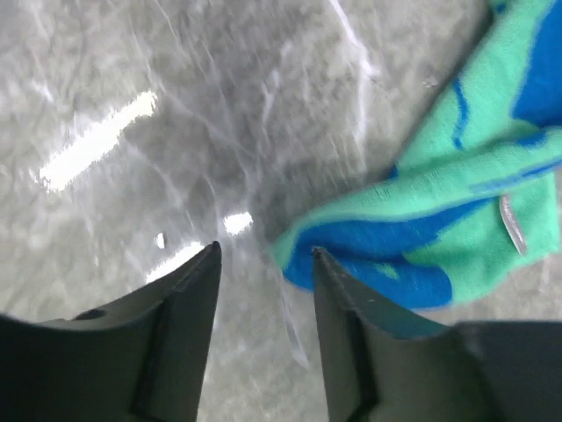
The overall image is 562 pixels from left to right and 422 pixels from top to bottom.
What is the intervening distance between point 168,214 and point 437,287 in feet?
0.55

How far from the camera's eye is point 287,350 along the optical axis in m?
0.24

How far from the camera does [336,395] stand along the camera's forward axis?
8.8cm

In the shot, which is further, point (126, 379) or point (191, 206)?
point (191, 206)

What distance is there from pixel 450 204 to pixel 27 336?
0.21 metres

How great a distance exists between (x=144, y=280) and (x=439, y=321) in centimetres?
21.9

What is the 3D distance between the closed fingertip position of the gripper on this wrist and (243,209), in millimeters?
51

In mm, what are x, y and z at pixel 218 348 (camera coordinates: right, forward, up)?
(-40, 222, -87)

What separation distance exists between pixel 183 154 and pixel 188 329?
0.336ft

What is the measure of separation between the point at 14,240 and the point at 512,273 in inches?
13.19

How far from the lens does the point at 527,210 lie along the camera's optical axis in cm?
24.8

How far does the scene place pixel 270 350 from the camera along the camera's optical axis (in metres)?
0.23

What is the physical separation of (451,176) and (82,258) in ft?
0.67

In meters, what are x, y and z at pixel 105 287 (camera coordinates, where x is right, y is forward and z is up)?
(-0.096, 0.188, -0.041)

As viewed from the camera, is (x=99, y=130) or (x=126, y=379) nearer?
(x=126, y=379)

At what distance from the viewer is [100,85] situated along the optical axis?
0.513 feet

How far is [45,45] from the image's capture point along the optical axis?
0.480ft

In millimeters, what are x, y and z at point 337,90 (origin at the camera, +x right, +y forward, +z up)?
(31, 185, 66)

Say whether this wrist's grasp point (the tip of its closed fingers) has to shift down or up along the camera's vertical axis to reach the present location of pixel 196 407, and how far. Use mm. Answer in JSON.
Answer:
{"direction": "down", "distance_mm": 46}

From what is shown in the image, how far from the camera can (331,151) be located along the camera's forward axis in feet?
0.64

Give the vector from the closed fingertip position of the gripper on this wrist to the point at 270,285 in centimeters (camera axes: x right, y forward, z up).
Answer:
(0.0, 6.6, -2.7)

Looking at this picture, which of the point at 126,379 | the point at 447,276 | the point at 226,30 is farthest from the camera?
the point at 447,276

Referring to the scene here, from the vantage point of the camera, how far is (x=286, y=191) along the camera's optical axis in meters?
0.20

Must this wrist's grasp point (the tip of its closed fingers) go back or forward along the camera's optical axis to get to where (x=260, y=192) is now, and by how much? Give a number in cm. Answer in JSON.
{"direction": "forward", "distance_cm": 4.4}

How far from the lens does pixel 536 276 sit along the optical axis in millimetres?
280

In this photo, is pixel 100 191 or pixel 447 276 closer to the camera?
pixel 100 191

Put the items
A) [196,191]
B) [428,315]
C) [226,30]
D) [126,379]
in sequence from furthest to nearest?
[428,315] → [196,191] → [226,30] → [126,379]
